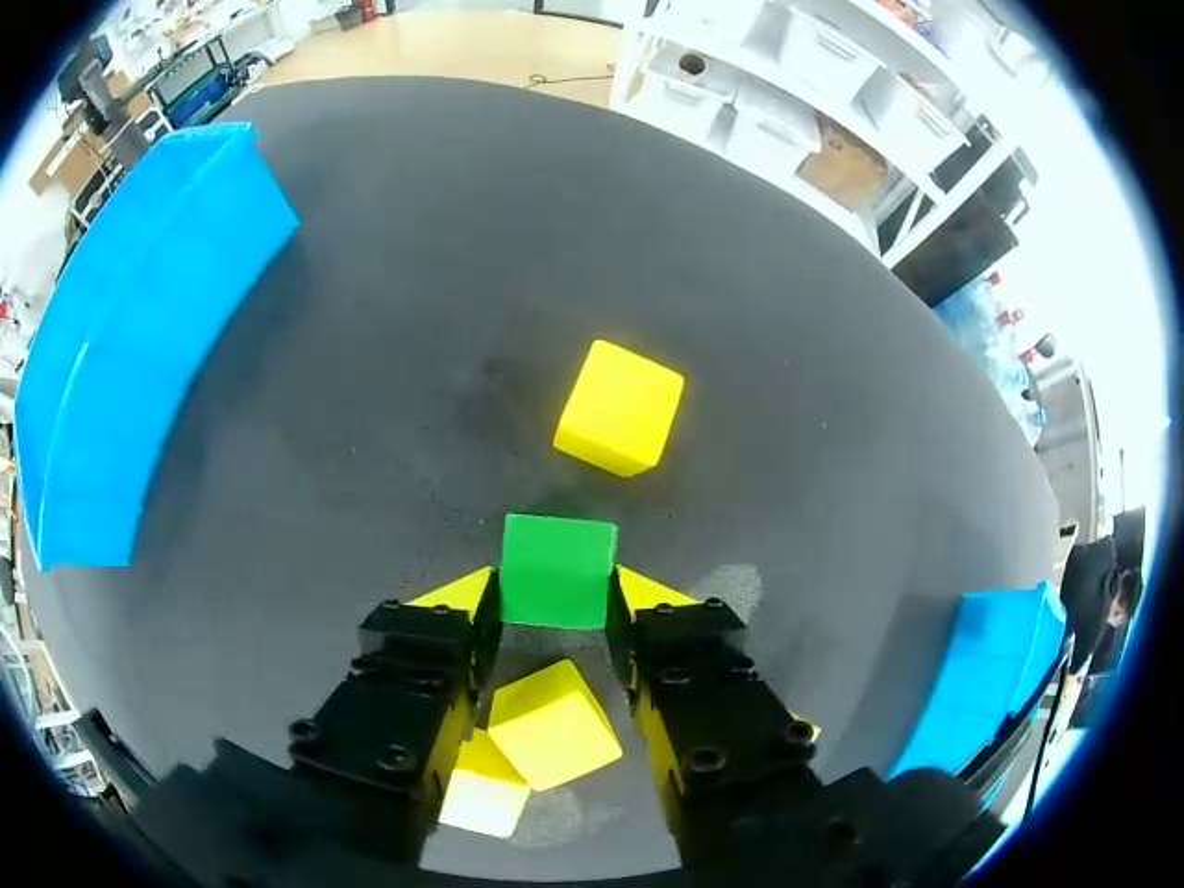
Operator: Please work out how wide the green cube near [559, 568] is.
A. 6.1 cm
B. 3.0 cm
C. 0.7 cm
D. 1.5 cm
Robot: B.
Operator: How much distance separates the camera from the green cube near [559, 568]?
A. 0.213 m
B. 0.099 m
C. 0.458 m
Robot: B.
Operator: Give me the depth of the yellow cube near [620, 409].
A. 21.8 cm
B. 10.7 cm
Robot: B.
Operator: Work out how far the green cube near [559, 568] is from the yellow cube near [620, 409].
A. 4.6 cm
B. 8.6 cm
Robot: A.
